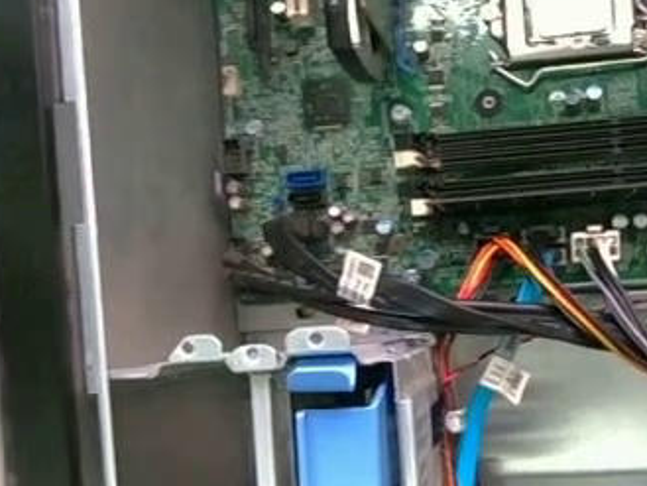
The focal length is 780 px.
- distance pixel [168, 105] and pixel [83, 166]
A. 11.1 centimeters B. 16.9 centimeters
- A
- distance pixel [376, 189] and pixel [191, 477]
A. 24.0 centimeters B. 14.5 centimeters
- B
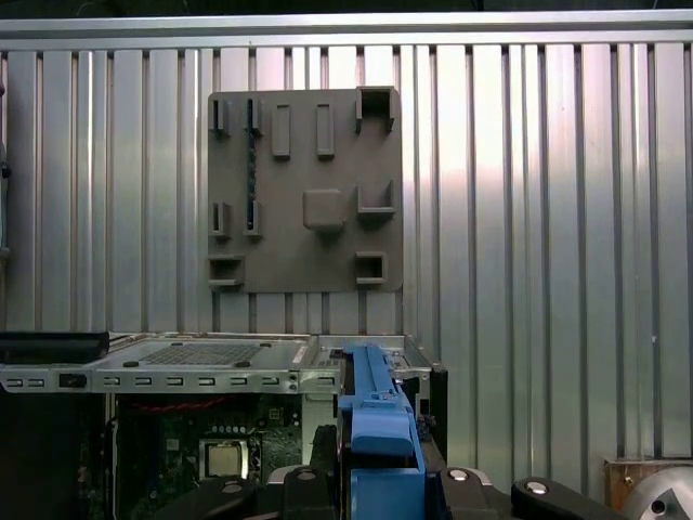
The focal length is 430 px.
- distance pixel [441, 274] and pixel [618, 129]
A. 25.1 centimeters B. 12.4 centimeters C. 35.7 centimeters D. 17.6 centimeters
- A
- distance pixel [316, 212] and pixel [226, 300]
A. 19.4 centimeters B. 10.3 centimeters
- A
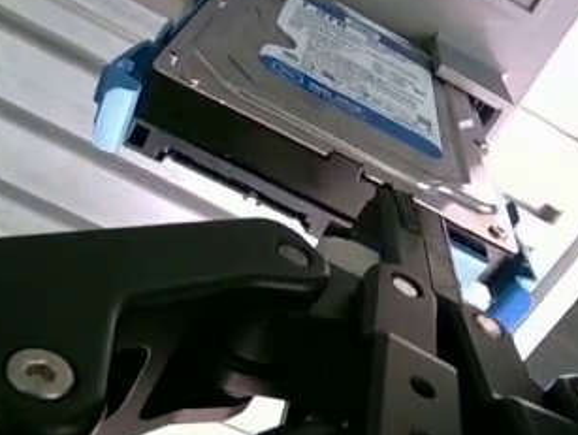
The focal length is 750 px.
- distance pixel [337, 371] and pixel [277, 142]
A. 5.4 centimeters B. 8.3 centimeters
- B
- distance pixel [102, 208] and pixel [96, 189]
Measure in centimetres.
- 1.0 centimeters.
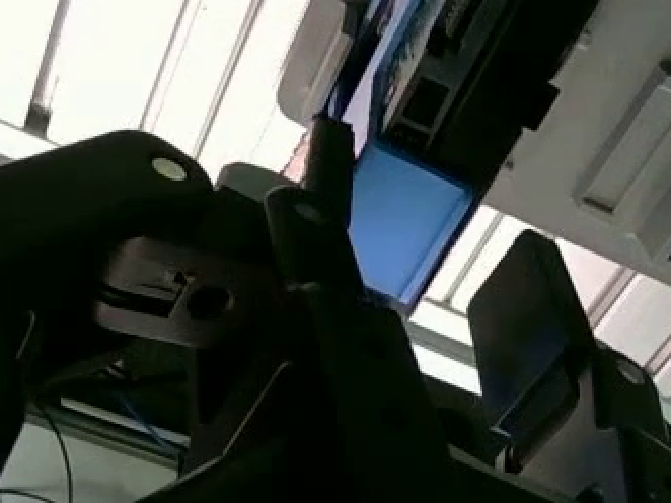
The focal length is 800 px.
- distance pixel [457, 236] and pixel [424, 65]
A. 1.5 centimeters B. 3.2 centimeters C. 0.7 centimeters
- B
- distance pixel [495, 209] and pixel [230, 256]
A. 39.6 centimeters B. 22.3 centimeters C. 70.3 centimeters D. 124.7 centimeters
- B
